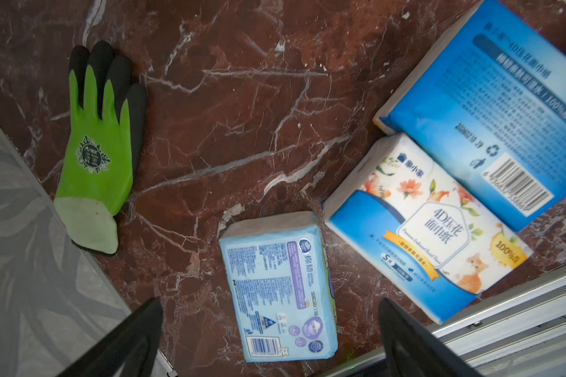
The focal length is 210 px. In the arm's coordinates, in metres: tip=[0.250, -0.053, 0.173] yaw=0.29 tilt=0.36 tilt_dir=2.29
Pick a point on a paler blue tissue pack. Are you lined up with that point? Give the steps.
Paler blue tissue pack: at (272, 249)
Spot straight below the gripper: (290, 228)
Error right in the image ≈ -0.017 m
Error up in the image ≈ -0.018 m
Image right, in the arm's axes = (cos(yaw), sin(yaw)) = (cos(0.29), sin(0.29)) = (0.958, 0.286)
Image up, in the arm's axes = (-sin(yaw), cos(yaw)) = (-0.286, 0.958)
Move = error right × image right + error up × image up = -0.017 × (0.958, 0.286) + (-0.018) × (-0.286, 0.958) = (-0.011, -0.022) m
Goal = tip + move = (0.250, -0.053) + (-0.011, -0.022) = (0.239, -0.075) m
Length of the move = √((-0.011)² + (-0.022)²) = 0.025 m
Lined up (within 0.02 m)? 0.025 ≥ 0.02, so no
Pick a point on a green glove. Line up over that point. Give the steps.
Green glove: at (107, 103)
Spot straight below the gripper: (290, 228)
Error right in the image ≈ -0.214 m
Error up in the image ≈ 0.122 m
Image right, in the arm's axes = (cos(yaw), sin(yaw)) = (cos(0.29), sin(0.29)) = (0.958, 0.286)
Image up, in the arm's axes = (-sin(yaw), cos(yaw)) = (-0.286, 0.958)
Move = error right × image right + error up × image up = -0.214 × (0.958, 0.286) + 0.122 × (-0.286, 0.958) = (-0.240, 0.056) m
Goal = tip + move = (0.250, -0.053) + (-0.240, 0.056) = (0.010, 0.003) m
Length of the move = √((-0.240)² + 0.056²) = 0.246 m
Lined up before the move (within 0.02 m)? 0.246 ≥ 0.02, so no
